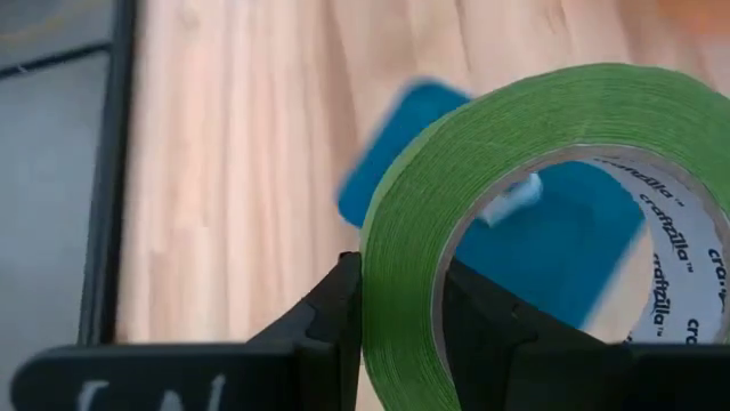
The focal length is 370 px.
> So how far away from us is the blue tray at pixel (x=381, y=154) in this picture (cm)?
28.8 cm
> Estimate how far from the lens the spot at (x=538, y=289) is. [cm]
29.0 cm
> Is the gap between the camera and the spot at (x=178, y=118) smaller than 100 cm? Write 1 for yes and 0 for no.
1
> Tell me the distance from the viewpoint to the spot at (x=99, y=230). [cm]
39.4 cm
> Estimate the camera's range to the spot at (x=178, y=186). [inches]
15.7 in
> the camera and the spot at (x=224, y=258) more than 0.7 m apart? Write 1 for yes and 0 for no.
0
